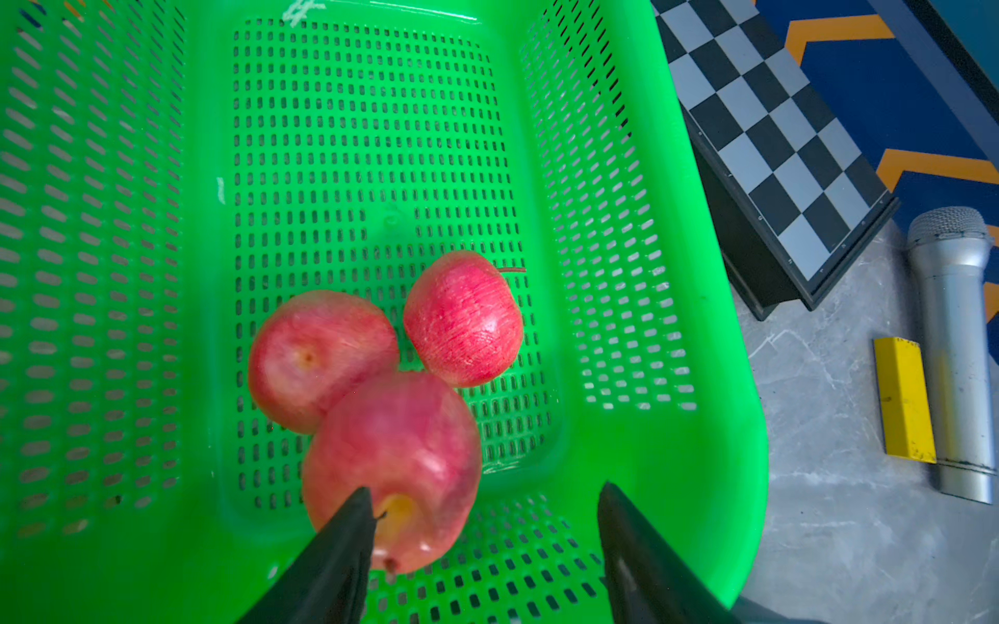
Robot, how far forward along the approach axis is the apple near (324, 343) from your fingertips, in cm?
5.5 centimetres
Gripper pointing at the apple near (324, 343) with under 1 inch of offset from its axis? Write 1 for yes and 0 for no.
0
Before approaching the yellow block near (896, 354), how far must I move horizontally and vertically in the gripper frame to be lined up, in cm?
34.0 centimetres right; 7.6 centimetres down
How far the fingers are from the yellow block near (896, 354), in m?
0.392 metres
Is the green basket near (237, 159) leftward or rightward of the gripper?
Left
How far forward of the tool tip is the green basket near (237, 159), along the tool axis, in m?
0.152 metres
